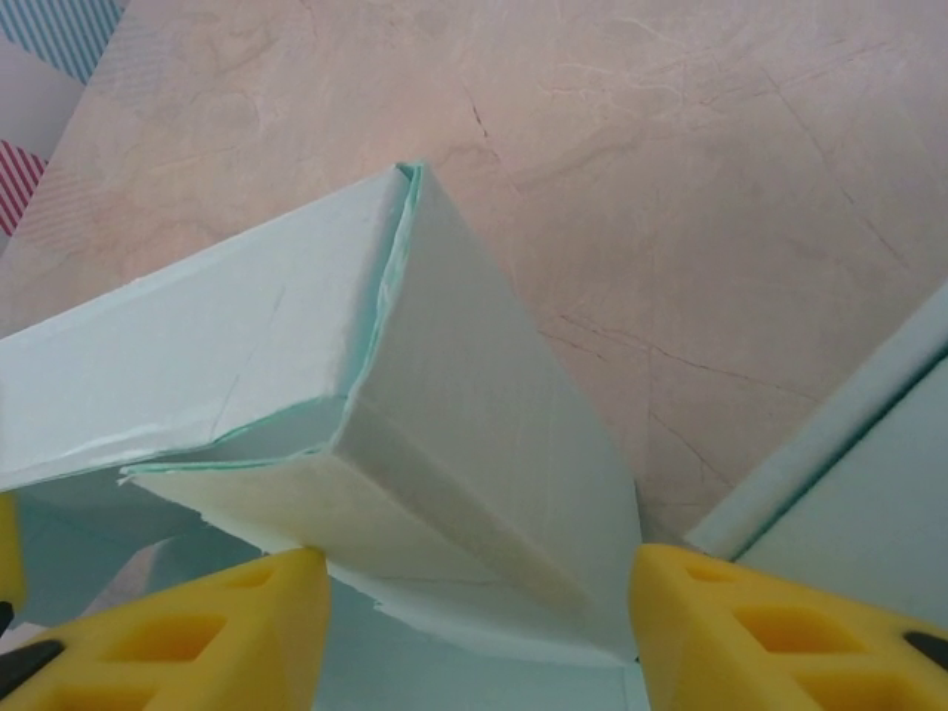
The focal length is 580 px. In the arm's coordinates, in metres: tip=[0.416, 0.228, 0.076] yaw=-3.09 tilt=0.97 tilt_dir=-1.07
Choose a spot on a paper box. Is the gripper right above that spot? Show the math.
Paper box: pixel (461, 430)
Going straight down, the gripper lands at: (476, 576)
Offset right in the image ≈ 0.011 m (as if seen from straight overhead; perspective puts the point's pixel left of the landing spot)
Offset up in the image ≈ 0.018 m
Image right, in the arm's axes = (cos(yaw), sin(yaw)) = (cos(-3.09), sin(-3.09)) = (-0.999, -0.052)
Image up, in the arm's axes = (-sin(yaw), cos(yaw)) = (0.052, -0.999)
Move = offset right × image right + offset up × image up = 0.011 × (-0.999, -0.052) + 0.018 × (0.052, -0.999) = (-0.010, -0.019) m
Target = tip + move = (0.416, 0.228) + (-0.010, -0.019) = (0.406, 0.209) m
Distance to move = √((-0.010)² + (-0.019)²) = 0.021 m
Lined up (within 0.02 m)? 0.021 ≥ 0.02, so no
